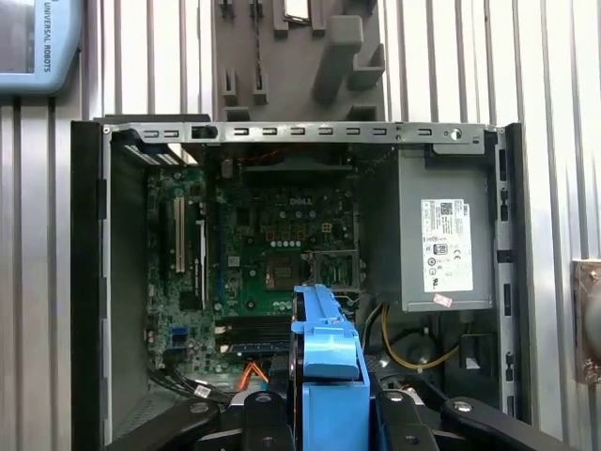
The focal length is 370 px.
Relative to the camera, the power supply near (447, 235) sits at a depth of 0.313 meters.
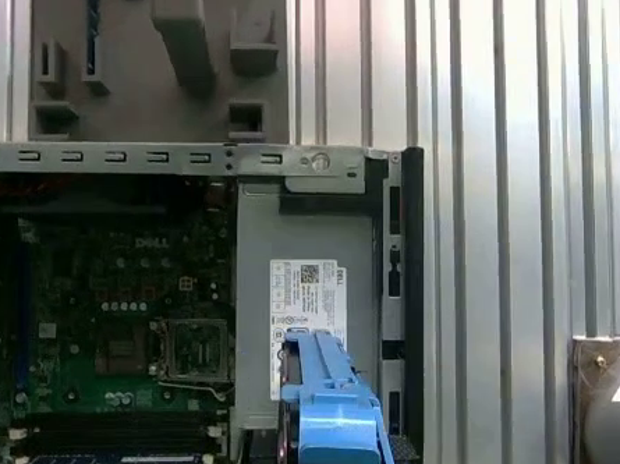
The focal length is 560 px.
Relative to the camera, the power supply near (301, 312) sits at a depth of 0.306 meters.
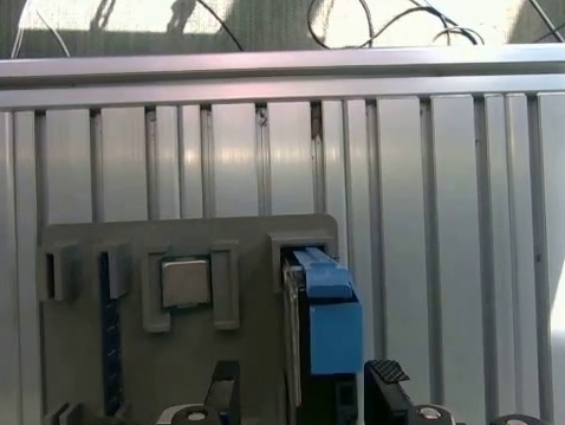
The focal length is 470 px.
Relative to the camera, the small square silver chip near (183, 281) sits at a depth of 0.318 meters.
